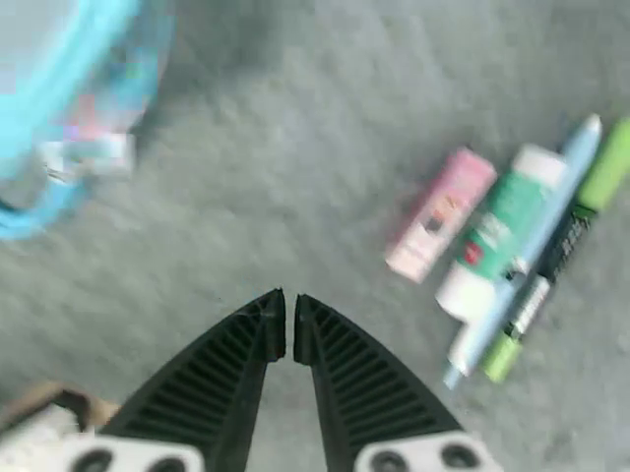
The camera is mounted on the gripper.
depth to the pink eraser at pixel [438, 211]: 194 mm
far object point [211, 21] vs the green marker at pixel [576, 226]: The green marker at pixel [576, 226]
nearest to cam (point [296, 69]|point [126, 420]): Point [126, 420]
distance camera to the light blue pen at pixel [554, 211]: 204 mm
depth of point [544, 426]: 256 mm
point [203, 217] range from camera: 201 mm
